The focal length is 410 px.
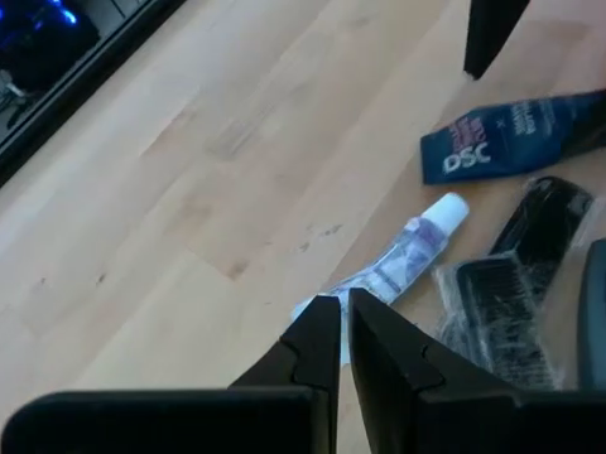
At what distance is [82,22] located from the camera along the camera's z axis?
81.71 inches

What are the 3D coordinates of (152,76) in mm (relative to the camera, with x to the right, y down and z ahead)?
(-134, -134, 362)

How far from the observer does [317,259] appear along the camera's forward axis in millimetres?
230

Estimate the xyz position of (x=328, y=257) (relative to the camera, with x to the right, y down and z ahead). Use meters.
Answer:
(0.014, 0.017, 0.228)

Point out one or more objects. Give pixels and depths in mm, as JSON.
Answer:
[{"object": "white tube", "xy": [400, 257], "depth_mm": 195}]

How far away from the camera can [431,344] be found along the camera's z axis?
0.073 metres

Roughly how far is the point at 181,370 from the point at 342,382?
0.295 ft

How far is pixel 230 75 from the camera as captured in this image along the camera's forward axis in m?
0.330

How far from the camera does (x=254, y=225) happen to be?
0.253m

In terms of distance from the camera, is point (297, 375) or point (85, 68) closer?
point (297, 375)

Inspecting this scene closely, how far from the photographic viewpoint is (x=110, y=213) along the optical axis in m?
0.295

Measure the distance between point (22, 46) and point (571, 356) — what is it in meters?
2.431

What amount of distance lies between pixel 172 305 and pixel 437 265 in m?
0.153

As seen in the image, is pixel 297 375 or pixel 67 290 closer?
pixel 297 375

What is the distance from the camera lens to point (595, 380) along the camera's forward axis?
136 millimetres

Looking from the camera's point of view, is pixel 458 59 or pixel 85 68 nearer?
pixel 458 59

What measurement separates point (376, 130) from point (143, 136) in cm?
18.6

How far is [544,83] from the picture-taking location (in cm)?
24.1
